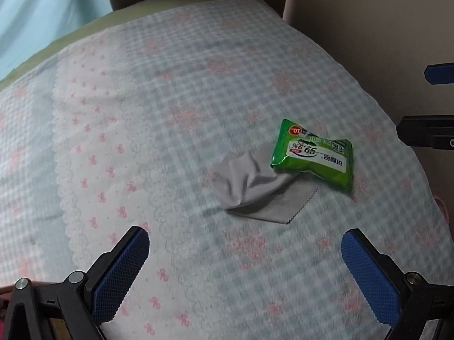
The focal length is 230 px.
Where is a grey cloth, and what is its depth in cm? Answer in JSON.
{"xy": [246, 187], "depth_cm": 27.3}
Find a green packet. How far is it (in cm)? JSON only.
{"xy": [300, 150], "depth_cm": 27.7}
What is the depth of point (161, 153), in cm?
29.7
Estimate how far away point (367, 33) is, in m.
0.440
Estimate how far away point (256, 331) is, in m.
0.212
